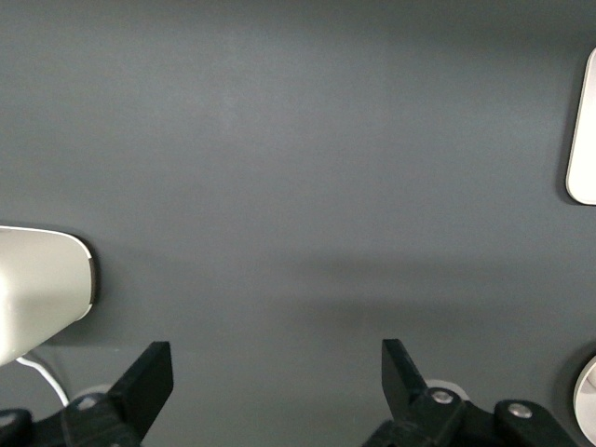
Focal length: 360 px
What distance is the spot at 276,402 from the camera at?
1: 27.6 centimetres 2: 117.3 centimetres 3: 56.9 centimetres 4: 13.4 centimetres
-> 3
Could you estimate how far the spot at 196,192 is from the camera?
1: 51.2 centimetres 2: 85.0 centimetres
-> 1
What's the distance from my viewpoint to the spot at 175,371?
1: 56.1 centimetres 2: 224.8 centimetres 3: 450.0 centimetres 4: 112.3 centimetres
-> 1
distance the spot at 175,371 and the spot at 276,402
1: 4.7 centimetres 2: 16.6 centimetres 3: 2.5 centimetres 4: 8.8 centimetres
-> 2
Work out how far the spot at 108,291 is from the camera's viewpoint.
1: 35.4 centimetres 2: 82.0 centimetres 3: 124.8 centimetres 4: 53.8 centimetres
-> 4
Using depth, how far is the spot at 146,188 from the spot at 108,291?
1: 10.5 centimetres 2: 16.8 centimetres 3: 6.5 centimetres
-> 2
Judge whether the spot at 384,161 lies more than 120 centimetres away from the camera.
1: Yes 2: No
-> 2
